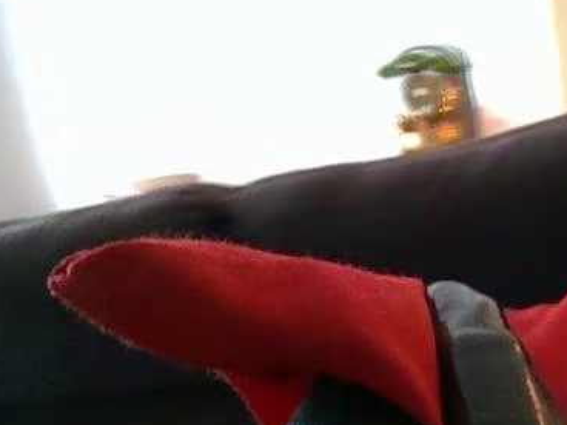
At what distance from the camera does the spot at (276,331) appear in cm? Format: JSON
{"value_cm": 6.2}
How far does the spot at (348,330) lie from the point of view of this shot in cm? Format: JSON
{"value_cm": 6.1}
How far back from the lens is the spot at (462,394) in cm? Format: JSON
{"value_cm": 5.8}
